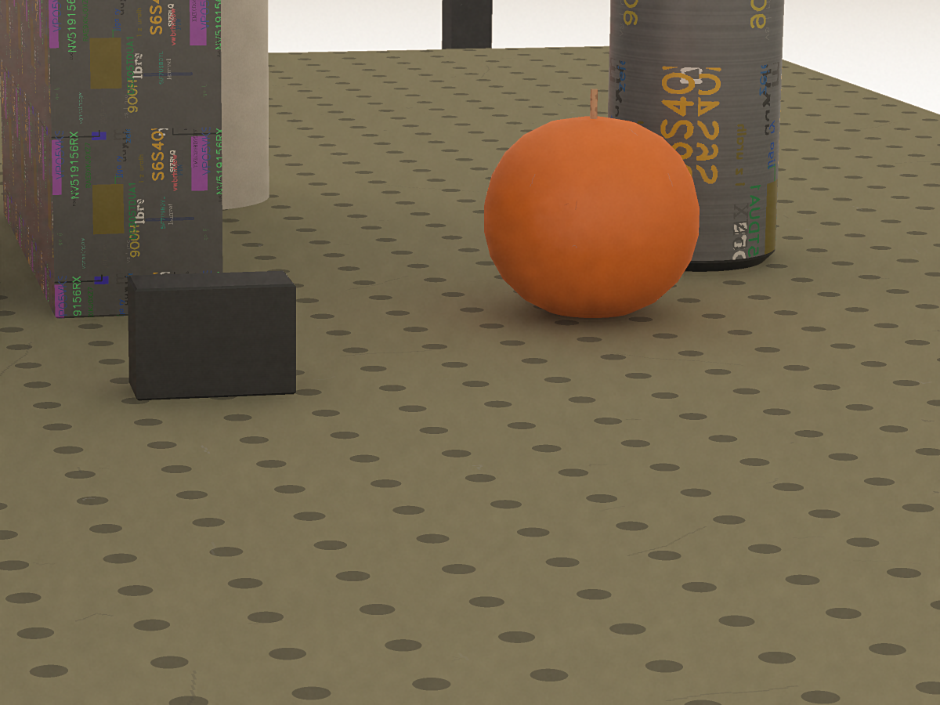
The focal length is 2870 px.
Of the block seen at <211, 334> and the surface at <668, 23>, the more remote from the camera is the surface at <668, 23>.
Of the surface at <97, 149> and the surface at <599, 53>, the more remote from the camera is the surface at <599, 53>.
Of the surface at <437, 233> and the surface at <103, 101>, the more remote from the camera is the surface at <437, 233>.
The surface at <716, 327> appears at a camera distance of 992 mm.
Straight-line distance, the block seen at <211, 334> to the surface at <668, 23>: 267 mm.
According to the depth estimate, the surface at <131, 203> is 990 mm from the camera.
